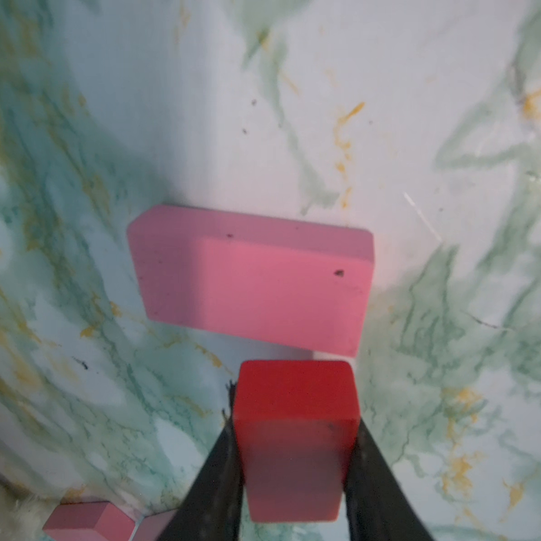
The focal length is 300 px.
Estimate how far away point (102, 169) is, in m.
0.086
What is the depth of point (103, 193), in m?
0.090
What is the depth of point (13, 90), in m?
0.080
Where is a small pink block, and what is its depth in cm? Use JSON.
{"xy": [80, 523], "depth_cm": 19.8}
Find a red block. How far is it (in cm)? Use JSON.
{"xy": [295, 404], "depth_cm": 7.3}
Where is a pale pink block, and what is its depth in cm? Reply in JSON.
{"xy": [265, 279], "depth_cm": 7.4}
